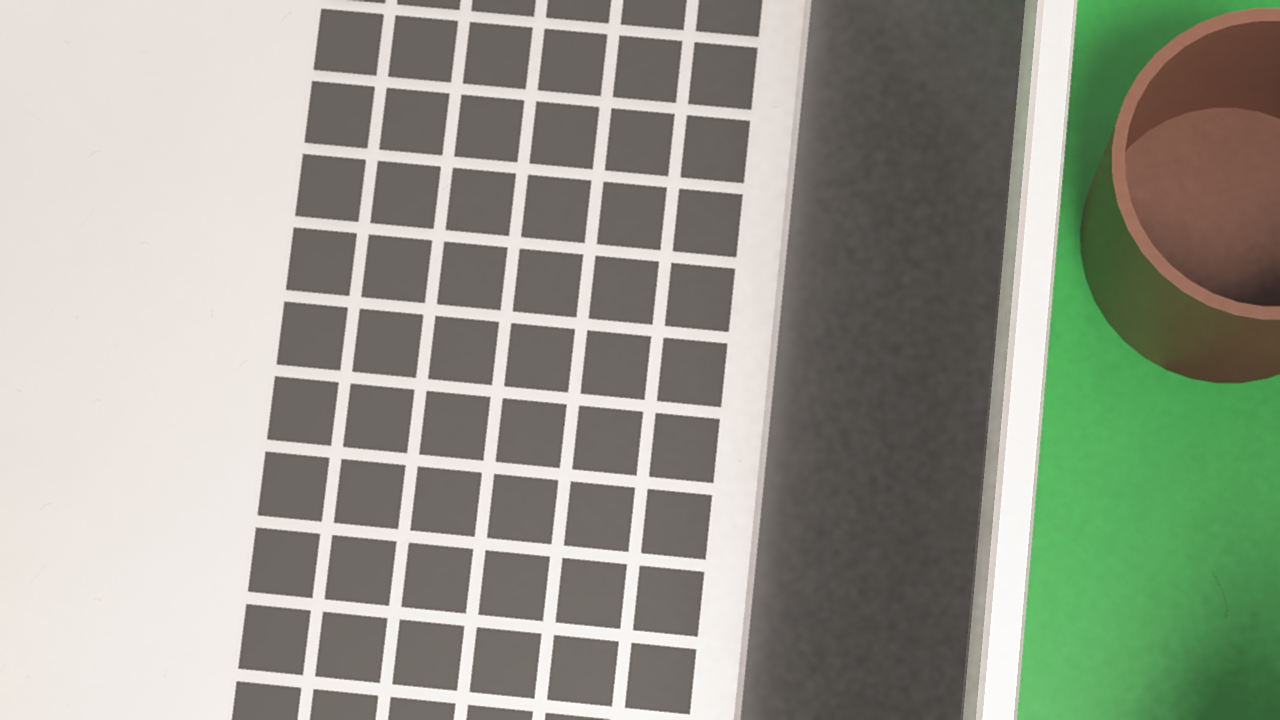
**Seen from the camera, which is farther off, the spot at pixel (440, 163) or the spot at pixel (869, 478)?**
Looks like the spot at pixel (440, 163).

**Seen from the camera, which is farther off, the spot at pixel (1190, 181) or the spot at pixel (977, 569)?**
Looks like the spot at pixel (1190, 181).

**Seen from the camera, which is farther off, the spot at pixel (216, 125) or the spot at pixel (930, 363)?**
Looks like the spot at pixel (216, 125).

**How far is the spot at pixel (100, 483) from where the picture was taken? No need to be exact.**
Maybe 83 cm.

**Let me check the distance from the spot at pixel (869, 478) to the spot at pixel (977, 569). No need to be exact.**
Best guess: 9 cm.

